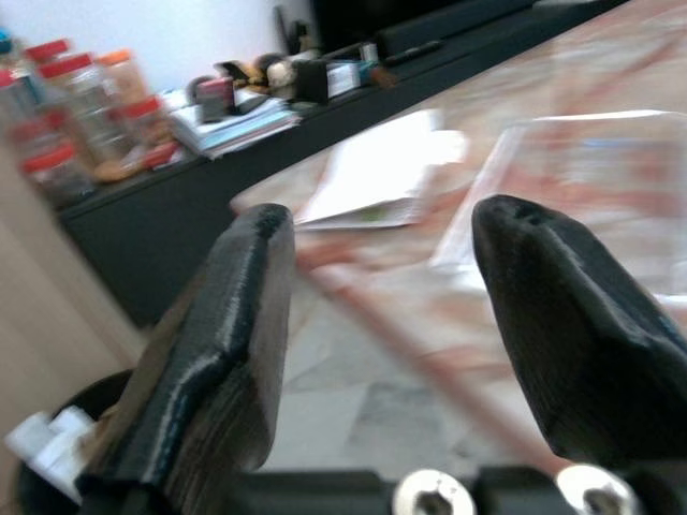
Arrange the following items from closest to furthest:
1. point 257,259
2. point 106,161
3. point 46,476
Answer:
point 257,259 → point 46,476 → point 106,161

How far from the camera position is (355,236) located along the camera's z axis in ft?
0.92

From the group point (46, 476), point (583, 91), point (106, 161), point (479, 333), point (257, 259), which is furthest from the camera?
point (106, 161)

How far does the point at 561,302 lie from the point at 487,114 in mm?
380

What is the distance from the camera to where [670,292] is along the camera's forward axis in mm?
183

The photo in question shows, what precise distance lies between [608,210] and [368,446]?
82.4 centimetres

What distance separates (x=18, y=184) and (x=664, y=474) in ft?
3.40

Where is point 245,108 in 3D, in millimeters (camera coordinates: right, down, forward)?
(-223, -329, 1018)

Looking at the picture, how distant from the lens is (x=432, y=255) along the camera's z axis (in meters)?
0.25

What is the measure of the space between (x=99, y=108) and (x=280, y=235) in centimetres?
105.6

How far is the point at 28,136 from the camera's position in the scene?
88.6 centimetres

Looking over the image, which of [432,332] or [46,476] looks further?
[46,476]

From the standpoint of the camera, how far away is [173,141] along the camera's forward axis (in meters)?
1.13

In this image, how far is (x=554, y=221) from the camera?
0.07 metres

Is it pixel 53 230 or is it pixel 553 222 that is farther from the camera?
pixel 53 230

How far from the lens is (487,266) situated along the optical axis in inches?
3.67

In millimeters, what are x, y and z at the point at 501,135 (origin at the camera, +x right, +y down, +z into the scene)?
(132, -92, 352)

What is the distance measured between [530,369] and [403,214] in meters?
0.20

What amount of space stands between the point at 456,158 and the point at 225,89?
86.5cm

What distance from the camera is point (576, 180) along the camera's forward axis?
0.27 m

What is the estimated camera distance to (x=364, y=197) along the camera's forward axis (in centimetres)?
28.7

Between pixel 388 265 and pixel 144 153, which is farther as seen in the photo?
pixel 144 153

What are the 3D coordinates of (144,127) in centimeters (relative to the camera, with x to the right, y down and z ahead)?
(-48.2, -30.0, 106.7)
